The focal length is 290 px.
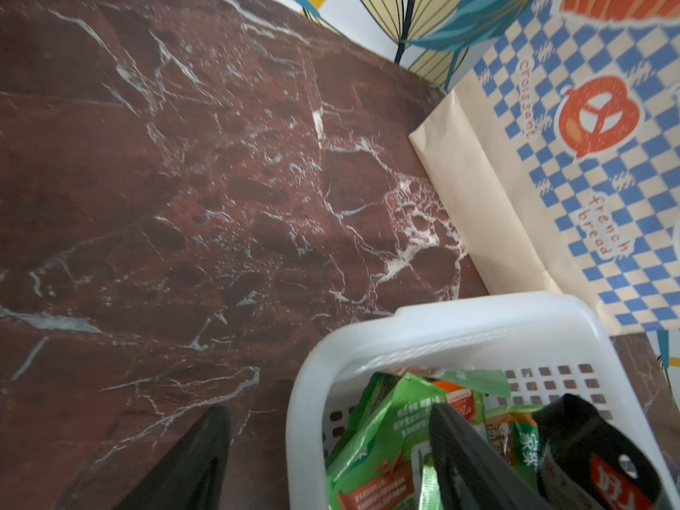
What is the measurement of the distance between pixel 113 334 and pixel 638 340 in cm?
74.4

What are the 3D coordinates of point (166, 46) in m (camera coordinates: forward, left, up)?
(0.247, 0.154, 0.173)

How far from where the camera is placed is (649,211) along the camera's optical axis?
219 mm

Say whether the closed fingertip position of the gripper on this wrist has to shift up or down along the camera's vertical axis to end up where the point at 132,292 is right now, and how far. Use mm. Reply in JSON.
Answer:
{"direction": "up", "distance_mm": 28}

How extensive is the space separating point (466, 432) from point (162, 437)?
0.550 feet

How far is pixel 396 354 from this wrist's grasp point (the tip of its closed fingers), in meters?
0.053

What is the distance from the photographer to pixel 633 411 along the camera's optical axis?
190 millimetres

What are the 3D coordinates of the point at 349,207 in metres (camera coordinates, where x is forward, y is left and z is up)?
(0.289, -0.009, 0.045)

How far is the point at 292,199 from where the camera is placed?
25.8 cm

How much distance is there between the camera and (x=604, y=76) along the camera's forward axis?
0.219 metres

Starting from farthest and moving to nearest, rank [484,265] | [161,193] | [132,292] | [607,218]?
[484,265]
[607,218]
[161,193]
[132,292]

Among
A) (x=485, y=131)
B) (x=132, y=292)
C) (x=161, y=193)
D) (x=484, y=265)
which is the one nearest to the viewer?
(x=132, y=292)

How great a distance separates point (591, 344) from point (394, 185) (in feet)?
0.710

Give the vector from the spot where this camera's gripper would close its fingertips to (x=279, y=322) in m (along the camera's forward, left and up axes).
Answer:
(0.121, 0.043, 0.002)

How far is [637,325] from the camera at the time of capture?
0.836ft

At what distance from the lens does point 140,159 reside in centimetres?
20.5

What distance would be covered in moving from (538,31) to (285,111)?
0.757ft

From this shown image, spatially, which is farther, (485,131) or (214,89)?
(485,131)

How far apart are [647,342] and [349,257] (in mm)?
613

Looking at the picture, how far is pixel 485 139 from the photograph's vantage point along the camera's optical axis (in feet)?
0.987

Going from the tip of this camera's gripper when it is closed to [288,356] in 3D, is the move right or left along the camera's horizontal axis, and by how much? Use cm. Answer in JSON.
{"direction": "left", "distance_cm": 3.5}

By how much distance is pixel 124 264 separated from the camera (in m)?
0.179

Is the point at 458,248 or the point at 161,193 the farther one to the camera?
the point at 458,248

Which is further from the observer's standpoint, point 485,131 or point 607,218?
point 485,131

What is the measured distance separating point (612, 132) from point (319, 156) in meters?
0.237

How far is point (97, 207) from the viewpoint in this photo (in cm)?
18.2

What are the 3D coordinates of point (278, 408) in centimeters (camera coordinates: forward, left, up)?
(19.6, 4.3, -9.9)
